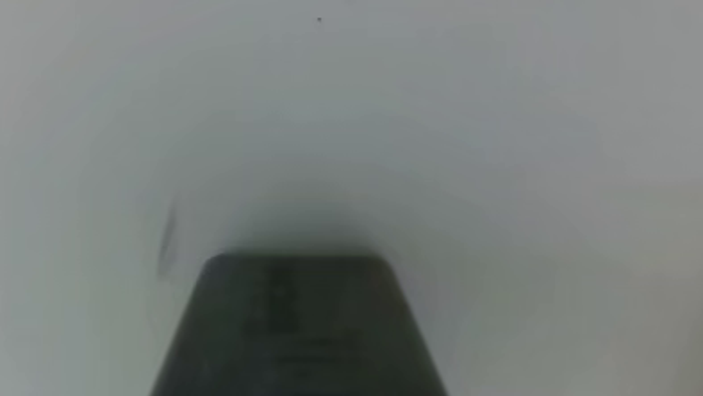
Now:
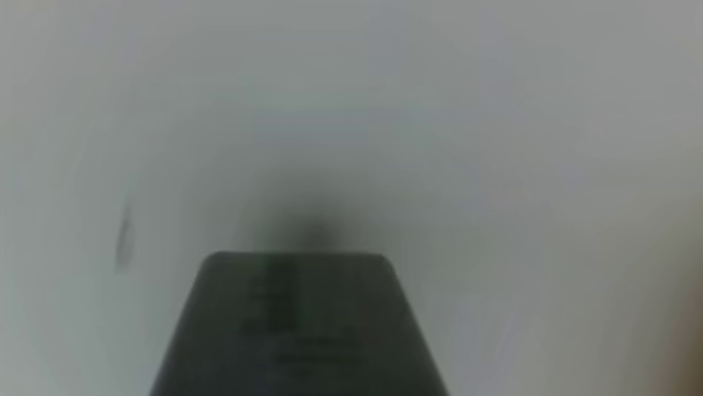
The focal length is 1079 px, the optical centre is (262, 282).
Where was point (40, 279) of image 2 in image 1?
[72, 283]
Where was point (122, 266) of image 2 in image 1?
[160, 272]
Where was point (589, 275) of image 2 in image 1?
[660, 296]
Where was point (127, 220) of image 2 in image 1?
[167, 223]
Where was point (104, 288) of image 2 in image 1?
[140, 295]
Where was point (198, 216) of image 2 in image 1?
[244, 221]
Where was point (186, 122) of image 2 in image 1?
[234, 119]
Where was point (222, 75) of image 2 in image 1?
[274, 71]
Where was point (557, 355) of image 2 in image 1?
[622, 381]
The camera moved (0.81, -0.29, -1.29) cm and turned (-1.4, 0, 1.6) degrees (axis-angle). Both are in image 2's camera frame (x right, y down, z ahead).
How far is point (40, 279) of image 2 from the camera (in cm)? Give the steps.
In image 1: (72, 283)
Lens distortion: small
With the camera's turn undone = (72, 283) rotated by (1.4, 0, -1.6) degrees = (72, 262)
Parallax in x = 72 − 40 = 32 px
Pixels from centre = 72 − 262 = -190 px
Depth = (focal length × move right − pixels from centre × move ahead) / parallax = (1079 × 0.81 − (-190) × (-1.29)) / 32 = (873.99 − 245.1) / 32 = 628.89 / 32 = 19.7 cm
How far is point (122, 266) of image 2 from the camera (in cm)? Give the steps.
In image 1: (160, 272)
Lens distortion: small
With the camera's turn undone = (160, 272) rotated by (1.4, 0, -1.6) degrees = (159, 248)
Parallax in x = 159 − 122 = 37 px
Pixels from centre = 159 − 262 = -103 px
Depth = (focal length × move right − pixels from centre × move ahead) / parallax = (1079 × 0.81 − (-103) × (-1.29)) / 37 = (873.99 − 132.87) / 37 = 741.12 / 37 = 20.0 cm
